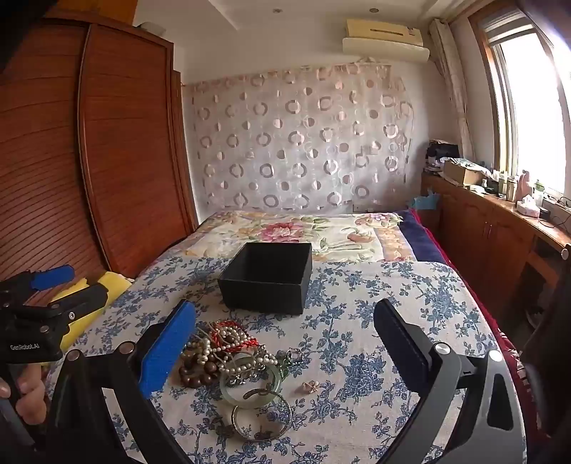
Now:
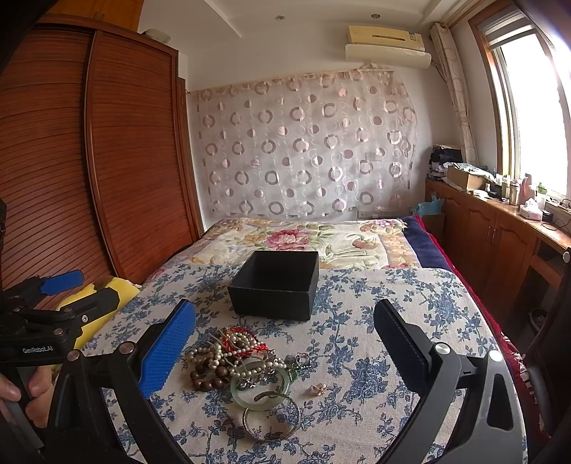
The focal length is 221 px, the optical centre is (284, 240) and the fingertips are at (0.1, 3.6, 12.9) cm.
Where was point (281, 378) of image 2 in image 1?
[272, 374]
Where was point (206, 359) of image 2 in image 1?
[195, 355]
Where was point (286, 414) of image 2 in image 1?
[277, 413]
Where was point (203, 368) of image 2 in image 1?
[192, 363]
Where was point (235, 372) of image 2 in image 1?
[224, 368]
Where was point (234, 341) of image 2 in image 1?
[224, 335]
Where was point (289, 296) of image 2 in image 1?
[280, 289]
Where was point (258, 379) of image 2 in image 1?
[248, 376]
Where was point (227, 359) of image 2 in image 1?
[217, 355]
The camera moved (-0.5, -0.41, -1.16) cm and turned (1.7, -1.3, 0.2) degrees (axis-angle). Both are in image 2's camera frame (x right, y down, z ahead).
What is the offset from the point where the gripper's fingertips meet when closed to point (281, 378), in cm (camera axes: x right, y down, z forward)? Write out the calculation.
Same point in image 1: (272, 374)
Lens distortion: too large to triangulate
Depth ≈ 22.7 cm
Right of the camera ≈ -0.3 cm
Down from the camera ≈ 16.5 cm
Offset = (right, down, depth) − fingertips = (-0.3, 16.5, 22.7) − (0.1, 3.6, 12.9) = (-0.4, 12.9, 9.8) cm
Between the fingers? no
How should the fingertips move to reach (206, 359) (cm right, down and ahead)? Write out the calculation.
Same point in image 1: (195, 355)
Lens distortion: too large to triangulate
Depth ≈ 24.4 cm
Right of the camera ≈ -10.1 cm
Down from the camera ≈ 15.5 cm
Offset = (right, down, depth) − fingertips = (-10.1, 15.5, 24.4) − (0.1, 3.6, 12.9) = (-10.2, 11.9, 11.5) cm
Between the fingers? no
